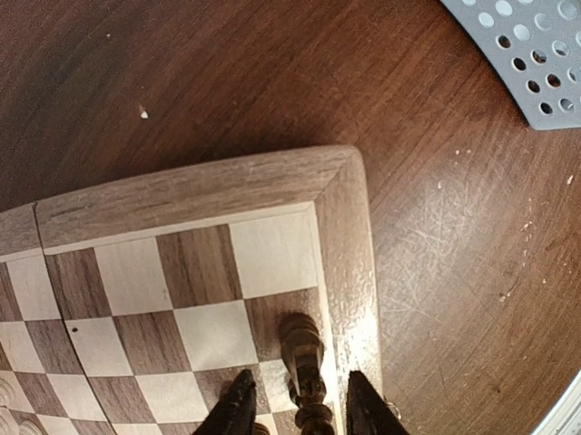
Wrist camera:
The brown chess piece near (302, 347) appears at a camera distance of 0.103 m.
